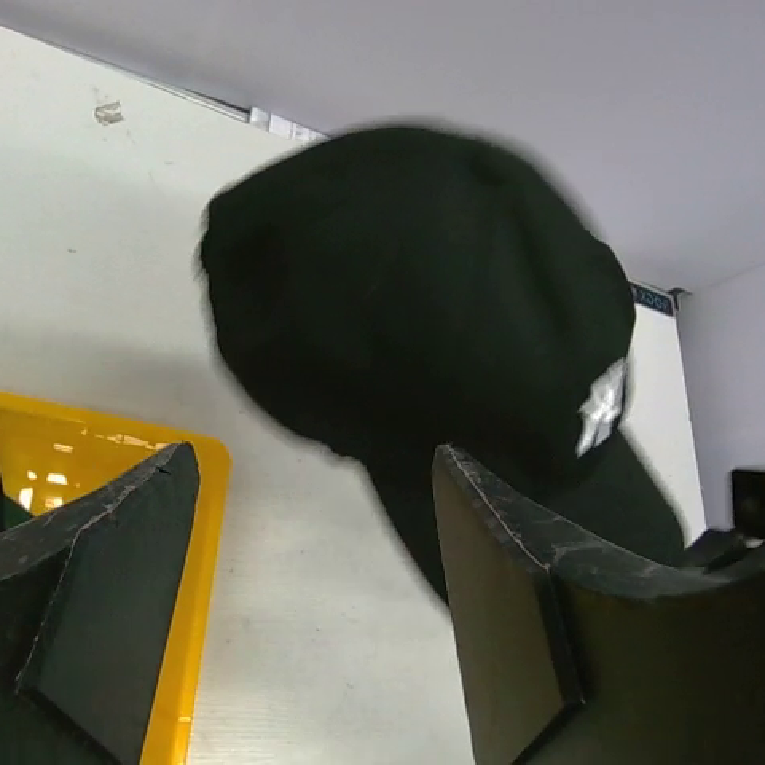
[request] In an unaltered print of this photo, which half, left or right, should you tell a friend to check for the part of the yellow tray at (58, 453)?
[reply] left
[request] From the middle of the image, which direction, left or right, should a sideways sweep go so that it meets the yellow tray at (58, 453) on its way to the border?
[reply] left
